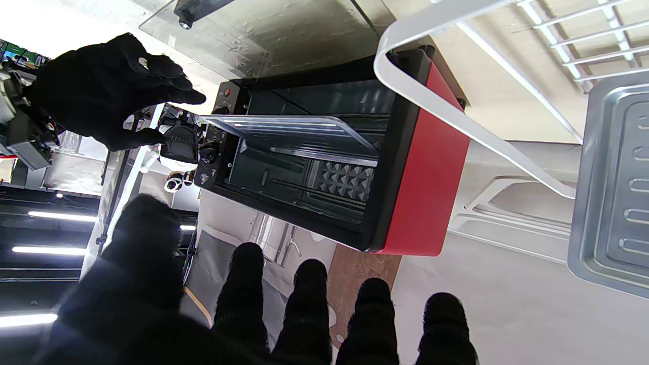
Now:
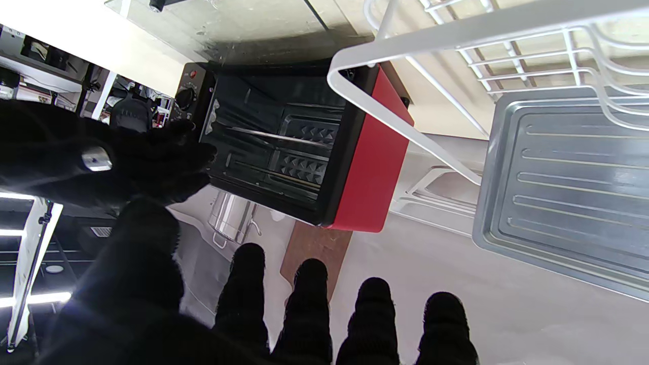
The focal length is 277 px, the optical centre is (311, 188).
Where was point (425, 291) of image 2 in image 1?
[494, 325]
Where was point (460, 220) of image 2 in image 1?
[536, 239]
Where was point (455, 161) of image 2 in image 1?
[537, 168]
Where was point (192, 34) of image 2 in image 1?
[225, 51]
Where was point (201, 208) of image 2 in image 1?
[241, 228]
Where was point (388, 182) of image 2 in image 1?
[445, 197]
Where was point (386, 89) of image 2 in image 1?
[441, 85]
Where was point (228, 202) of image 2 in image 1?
[267, 222]
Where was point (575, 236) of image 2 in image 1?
out of view
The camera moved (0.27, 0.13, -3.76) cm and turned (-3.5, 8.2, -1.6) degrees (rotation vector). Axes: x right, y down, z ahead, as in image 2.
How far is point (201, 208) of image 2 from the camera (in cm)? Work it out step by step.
Match in image 1: (241, 228)
Lens distortion: small
Corrected for the turn = (241, 228) rotated by (3.5, -8.2, 1.6) degrees = (197, 210)
Shift in x = 197 - 201 = -4 px, too small to triangulate
Estimated depth ≈ 89.9 cm
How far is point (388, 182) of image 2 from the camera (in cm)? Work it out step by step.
Match in image 1: (445, 197)
Lens distortion: small
Corrected for the turn = (445, 197) rotated by (3.5, -8.2, 1.6) degrees = (399, 183)
Shift in x = 399 - 388 = 11 px
Pixels from centre = 399 - 311 = 88 px
Depth = (focal length × move right - pixels from centre × move ahead) / shift = (277 × 0.27 - 88 × (-3.76)) / 11 = (74.79 - (-330.88)) / 11 = 405.67 / 11 = 36.9 cm
